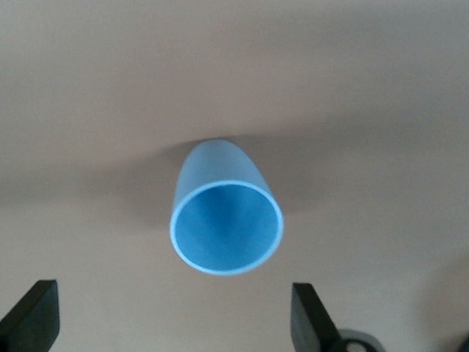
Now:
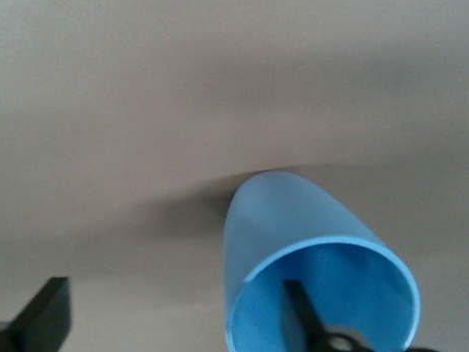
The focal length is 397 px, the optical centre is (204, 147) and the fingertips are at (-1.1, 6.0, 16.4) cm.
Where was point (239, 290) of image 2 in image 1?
[174, 214]
